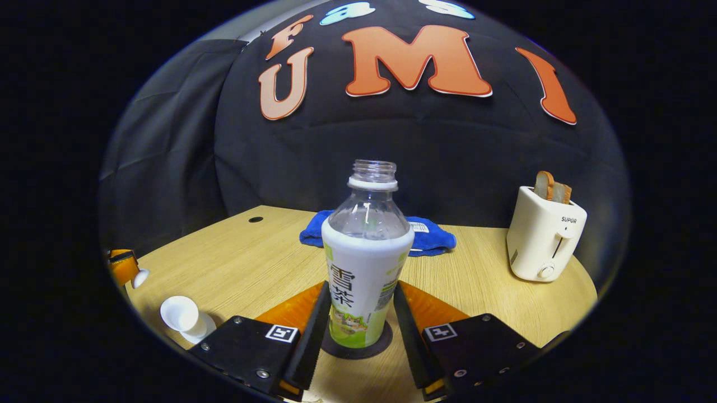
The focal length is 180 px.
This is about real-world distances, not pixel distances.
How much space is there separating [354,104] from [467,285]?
487 millimetres

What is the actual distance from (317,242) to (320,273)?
4.06 inches

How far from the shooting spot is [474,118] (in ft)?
0.918

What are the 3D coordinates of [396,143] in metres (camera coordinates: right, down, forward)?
(0.085, -0.163, 0.380)

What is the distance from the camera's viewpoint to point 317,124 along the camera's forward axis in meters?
0.439

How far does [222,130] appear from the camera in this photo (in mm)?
591

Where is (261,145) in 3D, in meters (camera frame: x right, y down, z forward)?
(-0.346, -0.243, 0.531)

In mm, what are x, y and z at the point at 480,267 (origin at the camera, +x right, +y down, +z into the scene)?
(220, 126, 254)

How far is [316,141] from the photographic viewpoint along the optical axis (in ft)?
1.518

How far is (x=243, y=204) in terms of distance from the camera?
715 millimetres

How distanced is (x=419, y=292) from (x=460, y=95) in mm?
412

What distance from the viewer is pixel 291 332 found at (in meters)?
0.063

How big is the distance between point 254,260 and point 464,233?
0.484 metres

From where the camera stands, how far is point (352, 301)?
10.2cm

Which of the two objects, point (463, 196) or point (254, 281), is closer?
point (254, 281)

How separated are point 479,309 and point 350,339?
0.179 m

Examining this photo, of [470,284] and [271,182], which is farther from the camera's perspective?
[271,182]

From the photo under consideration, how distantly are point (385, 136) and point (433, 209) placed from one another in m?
0.228

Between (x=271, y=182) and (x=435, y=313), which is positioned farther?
(x=271, y=182)

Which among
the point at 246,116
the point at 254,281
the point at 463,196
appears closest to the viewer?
the point at 254,281

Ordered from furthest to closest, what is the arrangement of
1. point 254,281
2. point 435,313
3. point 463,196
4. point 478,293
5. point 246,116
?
point 246,116
point 463,196
point 254,281
point 478,293
point 435,313

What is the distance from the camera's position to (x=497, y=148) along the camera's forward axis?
0.285 meters

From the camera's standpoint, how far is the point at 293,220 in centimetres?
51.2
